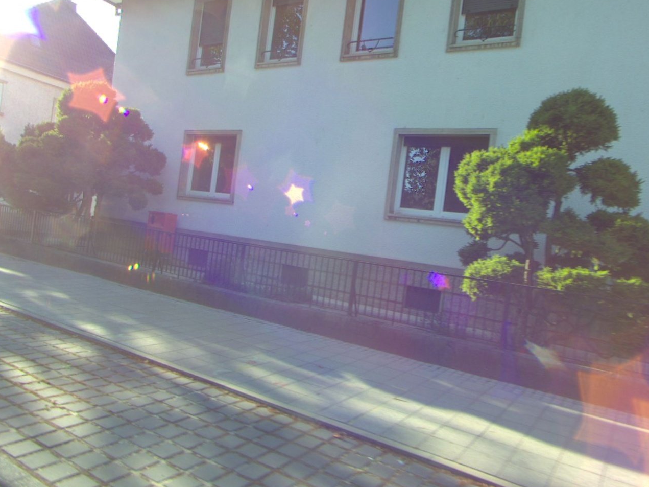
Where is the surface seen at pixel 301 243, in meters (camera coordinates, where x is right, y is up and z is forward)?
(-0.49, 0.00, 11.09)

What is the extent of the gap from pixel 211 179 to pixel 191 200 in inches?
74.6

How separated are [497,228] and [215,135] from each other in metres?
8.65

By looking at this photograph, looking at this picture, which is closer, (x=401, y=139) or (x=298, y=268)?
(x=401, y=139)

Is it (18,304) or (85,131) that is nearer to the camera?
(18,304)

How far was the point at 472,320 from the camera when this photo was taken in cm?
874

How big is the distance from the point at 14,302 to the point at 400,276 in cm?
628

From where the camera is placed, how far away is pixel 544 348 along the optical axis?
6712 millimetres

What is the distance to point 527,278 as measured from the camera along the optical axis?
6.51 meters

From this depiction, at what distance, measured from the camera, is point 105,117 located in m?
11.8

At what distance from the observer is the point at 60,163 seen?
11.1 m

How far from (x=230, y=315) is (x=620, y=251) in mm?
5366

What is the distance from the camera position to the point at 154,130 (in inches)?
553

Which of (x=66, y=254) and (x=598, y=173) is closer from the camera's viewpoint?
(x=598, y=173)

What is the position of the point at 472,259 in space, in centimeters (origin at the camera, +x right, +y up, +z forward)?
(217, -23, 732)

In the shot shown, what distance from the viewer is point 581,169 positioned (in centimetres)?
665

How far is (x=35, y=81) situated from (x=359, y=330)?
24.0m

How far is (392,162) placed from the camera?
9.90 metres

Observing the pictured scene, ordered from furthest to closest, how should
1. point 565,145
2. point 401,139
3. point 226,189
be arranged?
point 226,189, point 401,139, point 565,145

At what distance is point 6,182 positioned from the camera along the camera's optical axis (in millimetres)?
12703

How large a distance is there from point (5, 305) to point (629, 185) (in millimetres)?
8106

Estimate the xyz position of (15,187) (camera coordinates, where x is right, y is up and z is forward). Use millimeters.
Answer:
(-7393, 1296, 12374)

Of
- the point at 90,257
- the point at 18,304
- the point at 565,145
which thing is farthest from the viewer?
the point at 90,257
